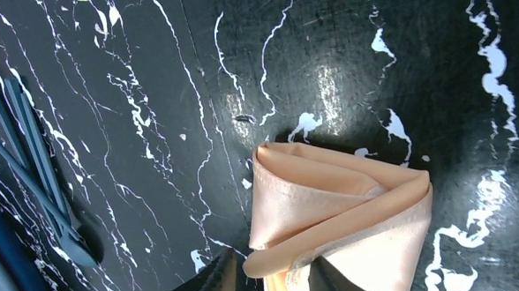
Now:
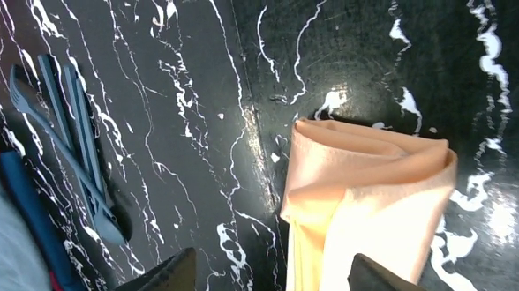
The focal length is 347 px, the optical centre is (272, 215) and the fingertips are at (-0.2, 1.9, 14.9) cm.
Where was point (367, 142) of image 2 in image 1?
[338, 174]
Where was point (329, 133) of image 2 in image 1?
[294, 162]
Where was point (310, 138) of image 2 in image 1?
[269, 170]
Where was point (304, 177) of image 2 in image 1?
[268, 215]
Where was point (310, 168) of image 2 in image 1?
[272, 205]
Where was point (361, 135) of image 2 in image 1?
[333, 164]
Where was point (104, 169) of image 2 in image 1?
[65, 190]
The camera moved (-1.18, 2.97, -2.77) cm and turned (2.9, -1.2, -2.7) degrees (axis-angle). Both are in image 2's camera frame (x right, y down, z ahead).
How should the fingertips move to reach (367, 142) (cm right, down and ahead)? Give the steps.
Same point in image 1: (338, 174)
Lens distortion: small
Without the rotation = (338, 174) rotated by (-2.9, 1.2, 2.7) degrees = (347, 195)
Parallax in y = 195 − 142 = 53 px
Pixels from centre = 195 − 215 = -20 px
Depth = (focal length × move down − pixels from centre × move ahead) / parallax = (347 × 2.97 − (-20) × (-2.77)) / 53 = (1030.59 − 55.4) / 53 = 975.19 / 53 = 18.4 cm
Right of the camera = (x − centre x) × depth / focal length = (367 − 272) × 18.4 / 347 = 5.0 cm
Down from the camera = (y − centre y) × depth / focal length = (142 − 215) × 18.4 / 347 = -3.9 cm
From the fingertips = (right, down, depth) − fingertips = (5.0, -3.9, 18.4) − (-0.2, 1.9, 14.9) = (5.2, -5.8, 3.5) cm
If I closed now, would that point be between the fingertips? no
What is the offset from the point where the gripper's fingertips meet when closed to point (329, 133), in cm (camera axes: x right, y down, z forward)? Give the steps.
Same point in image 1: (294, 162)
Lens distortion: small
Without the rotation = (294, 162) rotated by (-2.9, 1.2, 2.7) degrees = (303, 181)
Parallax in y = 181 − 133 = 48 px
Pixels from centre = 181 − 215 = -34 px
Depth = (focal length × move down − pixels from centre × move ahead) / parallax = (347 × 2.97 − (-34) × (-2.77)) / 48 = (1030.59 − 94.18) / 48 = 936.41 / 48 = 19.5 cm
Right of the camera = (x − centre x) × depth / focal length = (329 − 272) × 19.5 / 347 = 3.2 cm
Down from the camera = (y − centre y) × depth / focal length = (133 − 215) × 19.5 / 347 = -4.6 cm
From the fingertips = (right, down, depth) − fingertips = (3.2, -4.6, 19.5) − (-0.2, 1.9, 14.9) = (3.4, -6.5, 4.6) cm
If I closed now, would that point be between the fingertips? no
